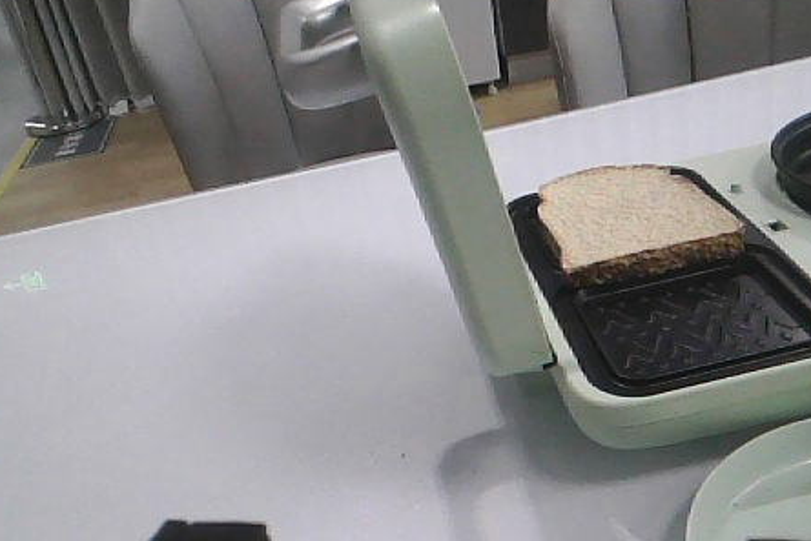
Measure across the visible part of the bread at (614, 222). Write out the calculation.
True span ≈ 10.6 cm
Edge pixels: (545, 233), (721, 207)
Apparent span = √((721 − 545)² + (233 − 207)²) = 178 px
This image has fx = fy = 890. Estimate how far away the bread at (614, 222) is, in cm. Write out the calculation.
Depth = focal length × true span / apparent span = 890 × 10.6 / 178 = 53.0 cm
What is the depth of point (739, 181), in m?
0.591
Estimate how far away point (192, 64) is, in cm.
150.5
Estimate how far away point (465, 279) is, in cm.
36.5
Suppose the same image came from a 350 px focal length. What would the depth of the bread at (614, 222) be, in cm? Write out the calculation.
Depth = focal length × true span / apparent span = 350 × 10.6 / 178 = 20.8 cm
